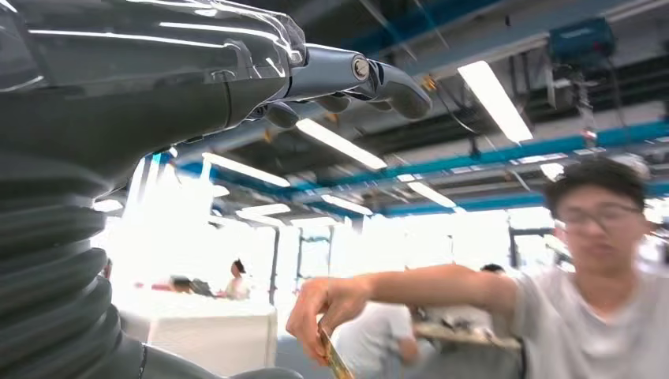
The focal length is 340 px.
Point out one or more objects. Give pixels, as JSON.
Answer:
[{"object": "thin yellowish card", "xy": [335, 359]}]

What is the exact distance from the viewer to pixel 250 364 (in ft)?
1.659
